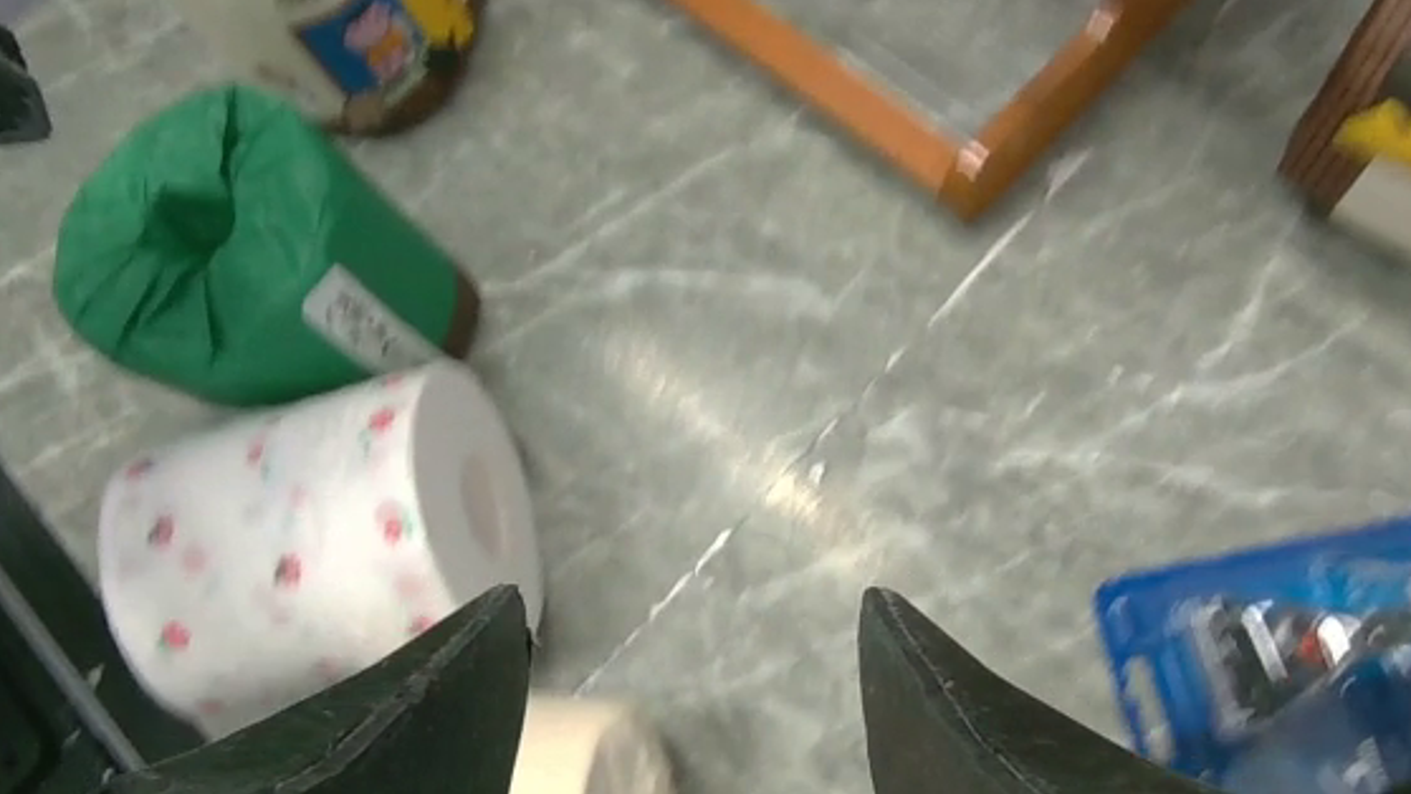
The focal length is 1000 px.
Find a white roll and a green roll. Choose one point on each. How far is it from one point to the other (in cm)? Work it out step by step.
White roll: pixel (281, 547), depth ≈ 31.5 cm
Green roll: pixel (231, 261), depth ≈ 33.8 cm
Offset in the image plane ≈ 10.0 cm
Depth offset = 33.8 - 31.5 = 2.3 cm
Total distance = √(offset in the image plane² + depth offset²) = √(10.0² + 2.3²) = 10.3 cm
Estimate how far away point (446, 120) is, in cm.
47.4
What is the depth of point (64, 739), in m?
0.429
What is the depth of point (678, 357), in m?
0.420
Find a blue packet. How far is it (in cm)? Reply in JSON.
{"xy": [1308, 673], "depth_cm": 33.3}
